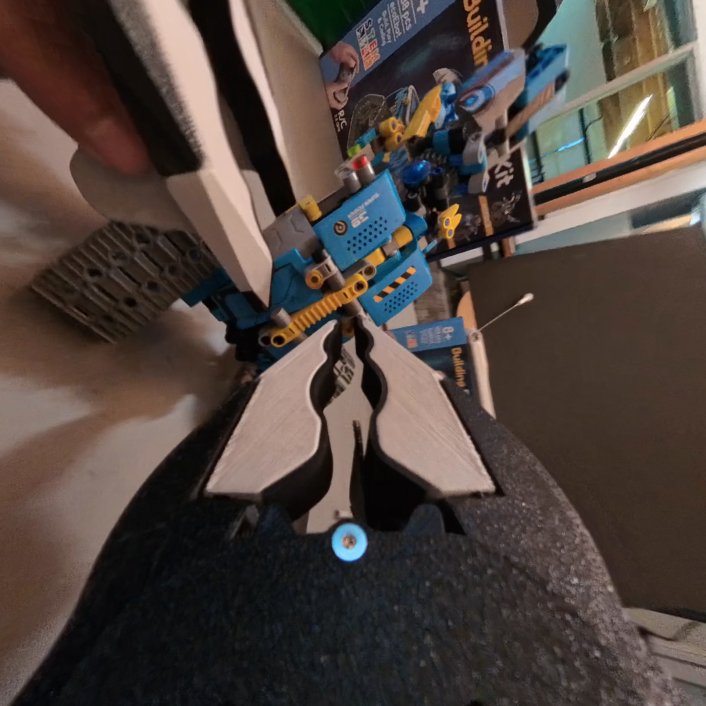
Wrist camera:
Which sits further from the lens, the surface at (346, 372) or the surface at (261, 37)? The surface at (261, 37).
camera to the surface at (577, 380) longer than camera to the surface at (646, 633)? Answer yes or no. No.
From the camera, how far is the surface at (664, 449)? Approx. 35.1 centimetres.
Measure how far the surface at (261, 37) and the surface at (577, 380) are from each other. Approx. 54.0 centimetres.
